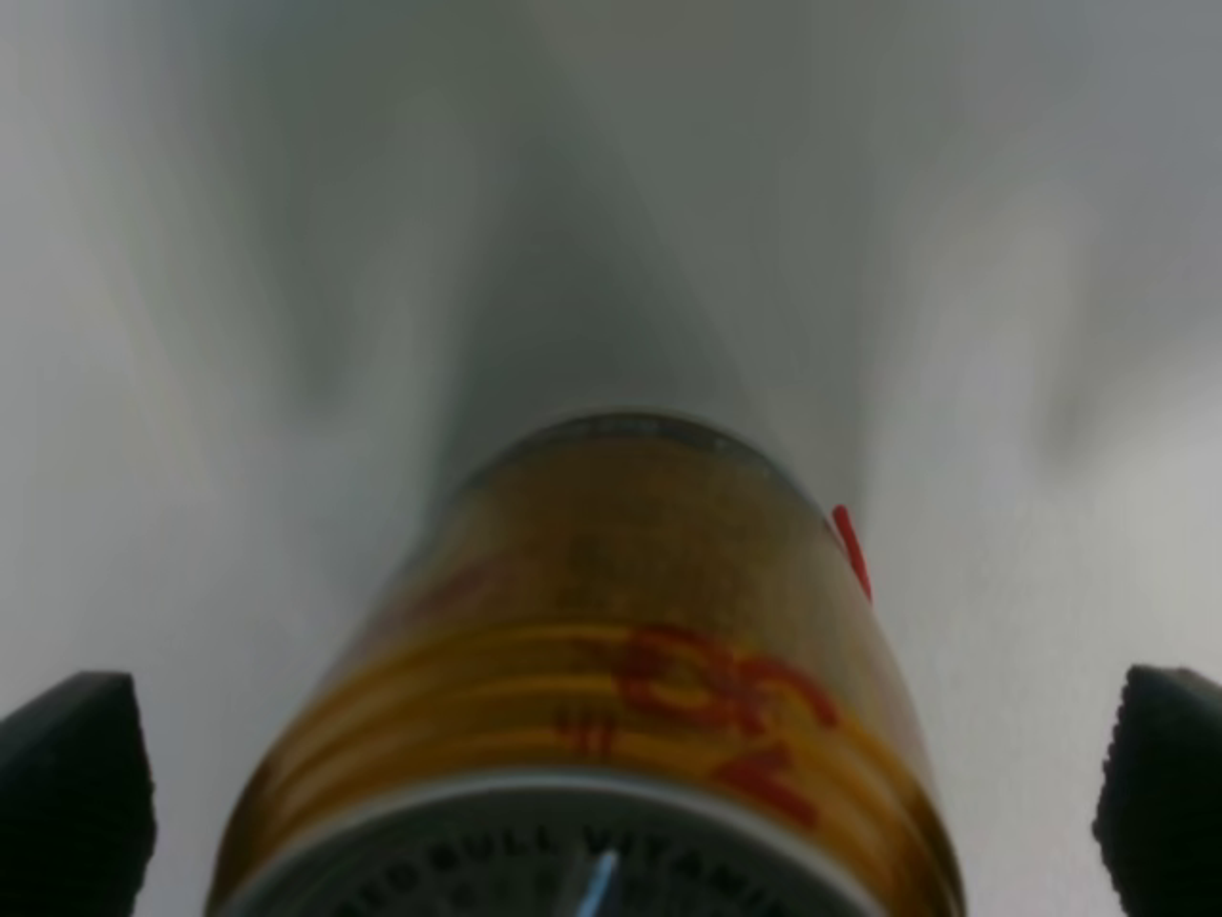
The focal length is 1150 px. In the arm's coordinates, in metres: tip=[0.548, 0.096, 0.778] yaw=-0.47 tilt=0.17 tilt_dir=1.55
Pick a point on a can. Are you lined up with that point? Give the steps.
Can: pixel (631, 652)
Going straight down, the gripper lands at: (662, 605)
Gap right in the image: about 0.000 m
Gap up in the image: about 0.027 m (measured parallel to the ground, though from here the point appears below the landing spot)
Image right, in the arm's axes = (cos(yaw), sin(yaw)) = (cos(-0.47), sin(-0.47)) = (0.892, -0.453)
Image up, in the arm's axes = (-sin(yaw), cos(yaw)) = (0.453, 0.892)
Move = gap right * image right + gap up * image up = 0.000 * (0.892, -0.453) + 0.027 * (0.453, 0.892) = (0.012, 0.024) m
Target = tip + move = (0.548, 0.096) + (0.012, 0.024) = (0.560, 0.120) m
Distance to move = sqrt(0.012^2 + 0.024^2) = 0.027 m
Lined up (within 0.02 m)? 0.027 >= 0.02, so no
